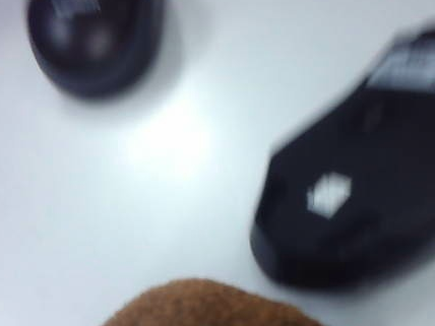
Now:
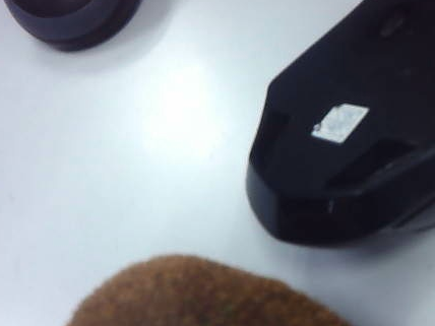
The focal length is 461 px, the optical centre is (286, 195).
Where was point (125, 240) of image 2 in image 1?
[138, 275]
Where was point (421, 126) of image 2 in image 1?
[391, 209]
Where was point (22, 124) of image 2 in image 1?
[43, 164]
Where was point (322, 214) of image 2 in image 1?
[314, 270]
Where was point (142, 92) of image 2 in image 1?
[154, 144]
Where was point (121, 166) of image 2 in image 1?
[134, 209]
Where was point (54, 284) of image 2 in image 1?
[74, 312]
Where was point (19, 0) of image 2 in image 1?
[48, 54]
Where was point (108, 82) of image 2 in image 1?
[123, 132]
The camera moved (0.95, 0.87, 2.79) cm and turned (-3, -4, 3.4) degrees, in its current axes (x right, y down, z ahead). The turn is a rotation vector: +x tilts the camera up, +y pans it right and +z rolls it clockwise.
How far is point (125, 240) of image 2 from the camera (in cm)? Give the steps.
Same point in image 1: (138, 275)
Lens distortion: small
Without the rotation = (138, 275) rotated by (3, 4, -3.4) degrees = (178, 256)
Disparity in x = 178 - 125 = 53 px
Pixels from centre = 178 - 286 = -108 px
Depth = (focal length × move right - pixels from centre × move ahead) / disparity = (461 × 0.95 - (-108) × 2.79) / 53 = (437.95 - (-301.32)) / 53 = 739.27 / 53 = 13.9 cm
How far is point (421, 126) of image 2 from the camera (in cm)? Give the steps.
Same point in image 1: (391, 209)
Lens distortion: small
Without the rotation = (391, 209) rotated by (3, 4, -3.4) degrees = (425, 178)
Disparity in y = 178 - 126 = 52 px
Pixels from centre = 178 - 195 = -17 px
Depth = (focal length × move down - pixels from centre × move ahead) / disparity = (461 × 0.87 - (-17) × 2.79) / 52 = (401.07 - (-47.43)) / 52 = 448.5 / 52 = 8.6 cm
